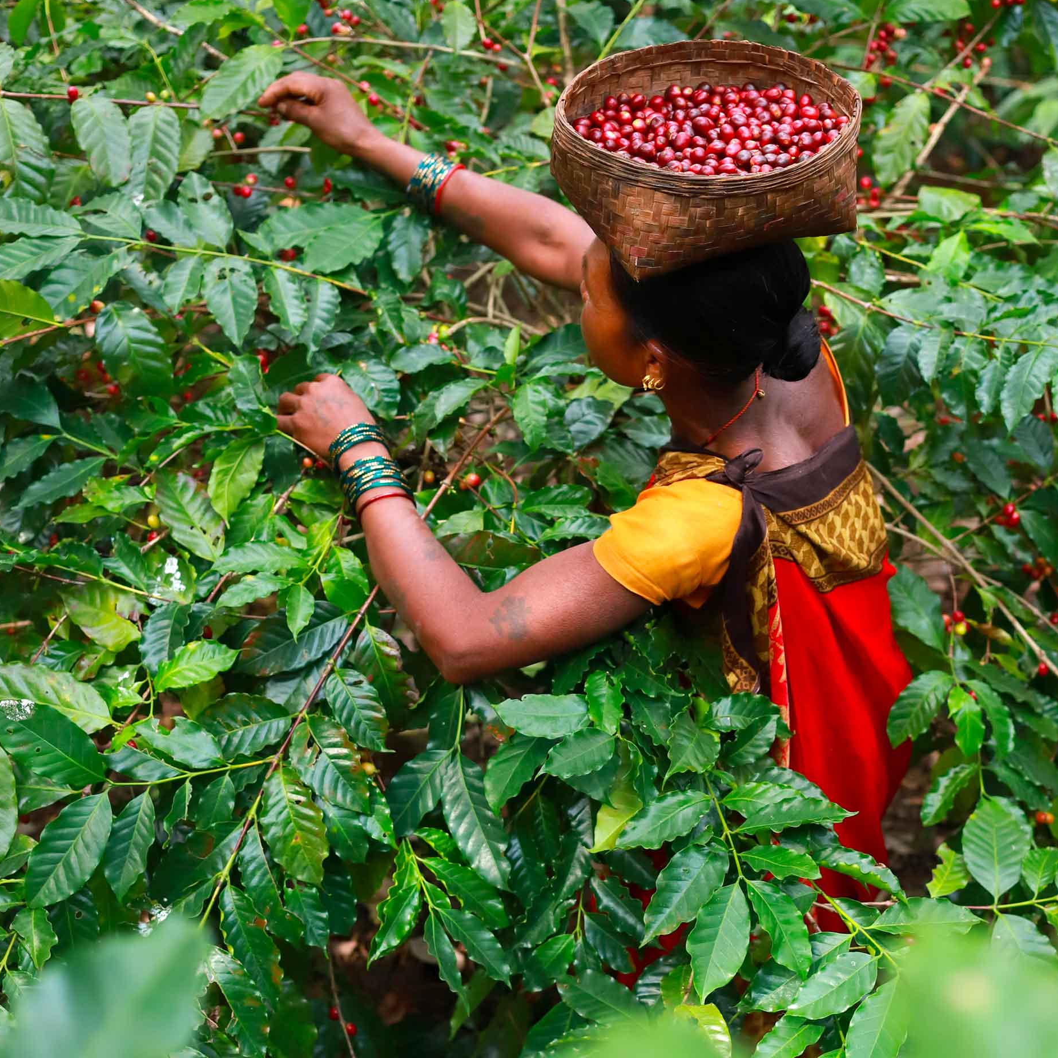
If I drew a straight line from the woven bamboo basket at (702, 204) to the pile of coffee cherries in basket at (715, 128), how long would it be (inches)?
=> 10.7
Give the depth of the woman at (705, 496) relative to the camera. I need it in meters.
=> 1.867
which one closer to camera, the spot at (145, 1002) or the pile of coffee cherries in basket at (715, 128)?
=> spot at (145, 1002)
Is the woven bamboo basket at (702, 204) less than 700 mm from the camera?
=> nope
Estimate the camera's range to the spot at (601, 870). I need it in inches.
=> 73.7
